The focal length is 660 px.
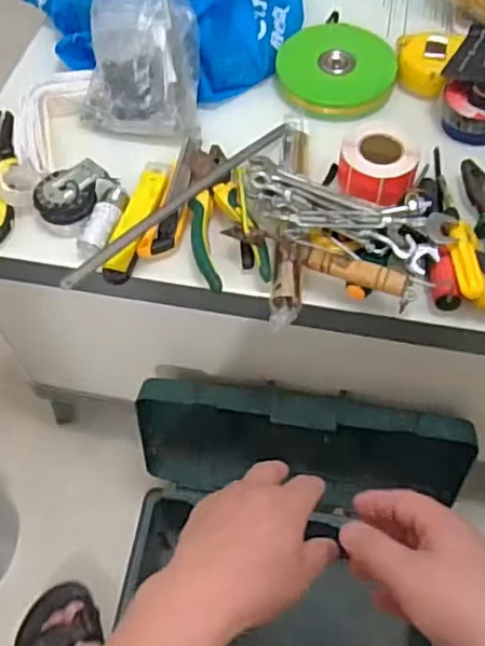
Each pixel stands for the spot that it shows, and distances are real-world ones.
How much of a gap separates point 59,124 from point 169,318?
316 millimetres

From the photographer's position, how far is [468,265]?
538 mm

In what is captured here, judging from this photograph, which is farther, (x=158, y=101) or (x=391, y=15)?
(x=391, y=15)

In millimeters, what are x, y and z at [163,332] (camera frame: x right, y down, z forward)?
(-107, 12, 907)

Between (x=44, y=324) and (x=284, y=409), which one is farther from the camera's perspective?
(x=44, y=324)

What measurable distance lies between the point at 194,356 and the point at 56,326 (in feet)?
0.612

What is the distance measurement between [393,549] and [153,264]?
0.314 meters

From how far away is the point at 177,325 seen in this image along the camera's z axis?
2.978 ft

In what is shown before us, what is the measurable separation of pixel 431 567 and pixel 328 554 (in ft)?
0.276

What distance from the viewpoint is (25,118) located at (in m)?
0.662

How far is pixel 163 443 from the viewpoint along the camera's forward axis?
2.607 ft

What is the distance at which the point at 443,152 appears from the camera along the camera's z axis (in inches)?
26.09

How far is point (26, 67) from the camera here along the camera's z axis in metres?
0.738

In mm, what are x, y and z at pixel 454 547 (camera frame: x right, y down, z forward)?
(119, 125, 381)

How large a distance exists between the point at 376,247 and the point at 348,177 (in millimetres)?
94

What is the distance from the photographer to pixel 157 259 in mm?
588

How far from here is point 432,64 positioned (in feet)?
2.221

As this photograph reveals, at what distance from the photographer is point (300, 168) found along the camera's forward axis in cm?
62.4

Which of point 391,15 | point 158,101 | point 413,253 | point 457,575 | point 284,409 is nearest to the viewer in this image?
point 457,575

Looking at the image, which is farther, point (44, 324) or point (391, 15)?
point (44, 324)

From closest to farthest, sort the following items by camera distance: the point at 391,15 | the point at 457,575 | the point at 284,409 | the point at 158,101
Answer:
the point at 457,575
the point at 158,101
the point at 284,409
the point at 391,15

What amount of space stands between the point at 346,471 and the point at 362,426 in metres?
0.091

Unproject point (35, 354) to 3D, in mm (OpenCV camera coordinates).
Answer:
(-268, 39, 867)
